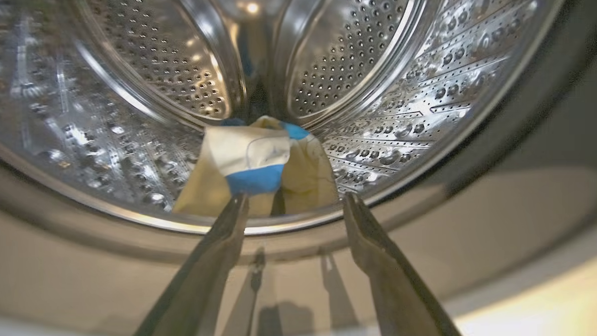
more distant of the spot at pixel (109,323) / the spot at pixel (130,253) - the spot at pixel (130,253)
which nearer the spot at pixel (72,206) vs the spot at pixel (96,309) - the spot at pixel (96,309)
the spot at pixel (130,278) camera distance - 137 mm
the spot at pixel (64,204) depth estimate - 148 mm
